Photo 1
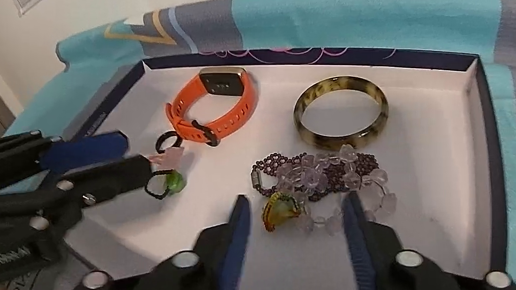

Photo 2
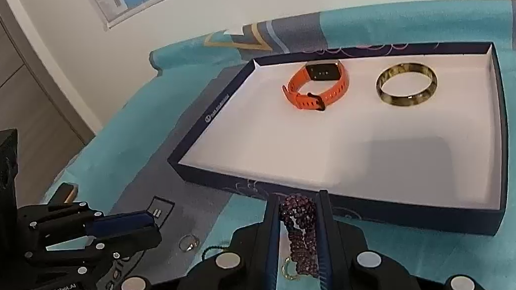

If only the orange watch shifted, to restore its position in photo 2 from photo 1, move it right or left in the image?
right
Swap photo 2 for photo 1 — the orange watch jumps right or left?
left
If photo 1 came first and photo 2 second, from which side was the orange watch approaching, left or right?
left
